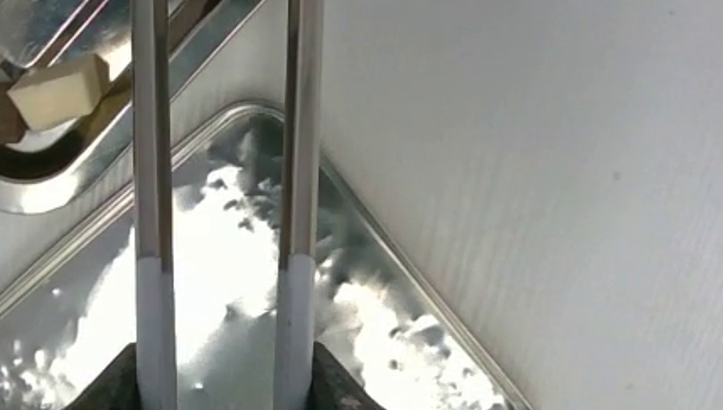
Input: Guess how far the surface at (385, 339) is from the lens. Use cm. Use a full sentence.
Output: The camera is separated from the surface at (385, 339) by 28.7 centimeters.
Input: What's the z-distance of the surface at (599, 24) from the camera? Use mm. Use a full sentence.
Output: From where the picture was taken, the surface at (599, 24) is about 275 millimeters away.
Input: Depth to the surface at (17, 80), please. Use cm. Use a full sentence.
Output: The surface at (17, 80) has a depth from the camera of 24.4 centimeters.
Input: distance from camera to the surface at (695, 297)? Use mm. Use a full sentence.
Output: The camera is separated from the surface at (695, 297) by 301 millimeters.
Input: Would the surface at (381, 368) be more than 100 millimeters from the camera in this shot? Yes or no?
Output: yes
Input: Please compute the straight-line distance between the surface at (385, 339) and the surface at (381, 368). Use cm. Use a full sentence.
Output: The actual distance between the surface at (385, 339) and the surface at (381, 368) is close to 1.2 centimeters.
